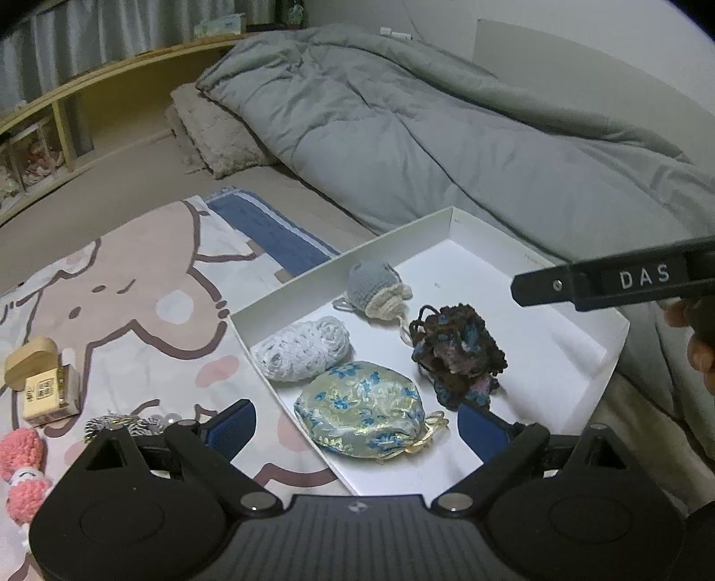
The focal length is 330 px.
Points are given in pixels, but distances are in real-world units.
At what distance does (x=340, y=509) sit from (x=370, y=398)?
186 mm

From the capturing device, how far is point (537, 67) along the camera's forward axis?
0.553 meters

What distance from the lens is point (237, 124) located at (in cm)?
62.3

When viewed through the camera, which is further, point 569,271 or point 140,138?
point 140,138

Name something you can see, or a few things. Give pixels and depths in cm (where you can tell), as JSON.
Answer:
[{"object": "white box", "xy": [594, 375]}, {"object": "pink crochet doll", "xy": [22, 465]}, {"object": "floral silk pouch", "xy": [362, 413], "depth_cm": 23.3}, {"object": "wooden box", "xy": [31, 359]}, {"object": "white crochet pouch", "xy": [304, 349], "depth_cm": 26.9}, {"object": "cartoon blanket", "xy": [125, 286], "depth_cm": 36.9}]

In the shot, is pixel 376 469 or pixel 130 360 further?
pixel 130 360

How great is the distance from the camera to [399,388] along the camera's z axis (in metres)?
0.245

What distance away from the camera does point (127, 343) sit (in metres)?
0.310

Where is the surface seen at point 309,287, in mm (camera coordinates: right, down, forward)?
(-47, -37, 324)

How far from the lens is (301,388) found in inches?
11.05

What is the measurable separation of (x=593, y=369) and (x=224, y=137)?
797mm

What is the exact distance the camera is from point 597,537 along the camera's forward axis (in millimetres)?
39

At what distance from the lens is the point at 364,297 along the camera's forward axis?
31.1 centimetres

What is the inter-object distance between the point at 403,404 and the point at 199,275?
298 millimetres

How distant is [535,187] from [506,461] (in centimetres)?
39.0

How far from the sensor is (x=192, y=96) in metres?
0.630

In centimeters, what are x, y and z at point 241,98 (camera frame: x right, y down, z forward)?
(-24.6, -48.9, 56.2)

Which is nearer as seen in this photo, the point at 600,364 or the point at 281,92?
the point at 600,364
